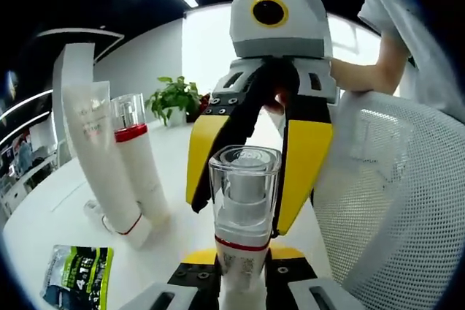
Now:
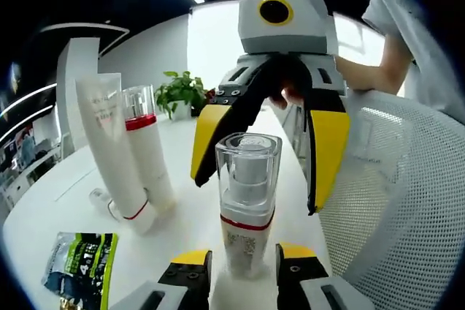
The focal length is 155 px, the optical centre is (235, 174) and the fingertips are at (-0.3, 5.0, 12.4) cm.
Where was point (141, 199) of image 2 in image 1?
[135, 212]
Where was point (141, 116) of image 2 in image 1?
[132, 126]
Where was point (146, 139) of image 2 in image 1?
[137, 150]
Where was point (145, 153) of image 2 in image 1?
[137, 165]
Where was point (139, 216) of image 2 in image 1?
[133, 231]
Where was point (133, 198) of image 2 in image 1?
[126, 212]
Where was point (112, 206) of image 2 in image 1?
[105, 220]
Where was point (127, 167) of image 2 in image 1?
[118, 180]
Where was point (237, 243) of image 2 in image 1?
[234, 264]
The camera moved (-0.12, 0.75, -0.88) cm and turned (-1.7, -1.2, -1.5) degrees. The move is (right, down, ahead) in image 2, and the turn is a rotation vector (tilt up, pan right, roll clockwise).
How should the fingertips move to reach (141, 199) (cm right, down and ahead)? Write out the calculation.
In image 1: (135, 212)
Lens distortion: too large to triangulate
Estimated depth ≈ 15.9 cm
Right of the camera ≈ -11.1 cm
Down from the camera ≈ 2.9 cm
From the fingertips = (right, down, depth) - fingertips = (-11.1, 2.9, 15.9) - (-0.3, 5.0, 12.4) = (-10.8, -2.1, 3.5) cm
Would closing now pinch that exact spot? no
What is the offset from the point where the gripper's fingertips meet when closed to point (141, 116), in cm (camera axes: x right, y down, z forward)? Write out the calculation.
In image 1: (132, 126)
Lens distortion: too large to triangulate
Estimated depth ≈ 14.3 cm
Right of the camera ≈ -10.6 cm
Down from the camera ≈ -6.6 cm
From the fingertips = (right, down, depth) - fingertips = (-10.6, -6.6, 14.3) - (-0.3, 5.0, 12.4) = (-10.3, -11.6, 1.9) cm
Would closing now pinch that exact spot? no
